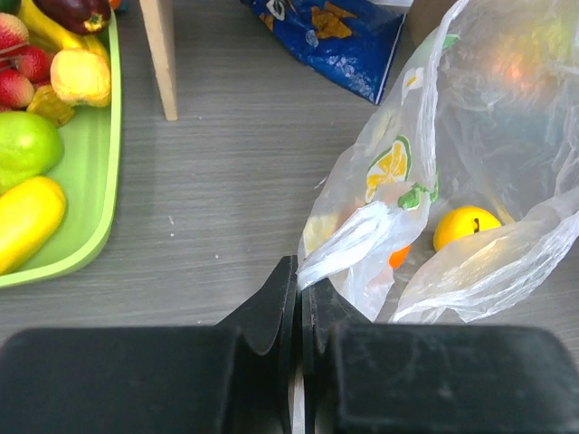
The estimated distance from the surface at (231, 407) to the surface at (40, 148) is 45 centimeters.
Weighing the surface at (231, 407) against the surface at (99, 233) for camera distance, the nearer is the surface at (231, 407).
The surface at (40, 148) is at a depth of 40 centimeters.
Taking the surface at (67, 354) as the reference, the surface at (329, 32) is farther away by 52 centimeters.
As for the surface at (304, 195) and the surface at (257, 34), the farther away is the surface at (257, 34).
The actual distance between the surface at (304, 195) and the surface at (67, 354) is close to 46 centimeters.
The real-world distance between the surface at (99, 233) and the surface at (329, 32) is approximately 41 centimeters.
